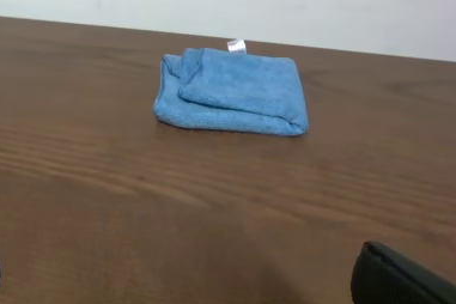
The blue cloth at (226, 91) — how far ahead of the fingertips along the approach axis? No need to be exact. Answer in a sentence.
=> The forward distance from the fingertips along the approach axis to the blue cloth at (226, 91) is 13 inches.
What is the lateral distance, with direction, from the gripper tips to the blue cloth at (226, 91)? No need to be exact. Answer in a sentence.
=> Laterally, the blue cloth at (226, 91) lies away from the gripper tips by 2 inches right.
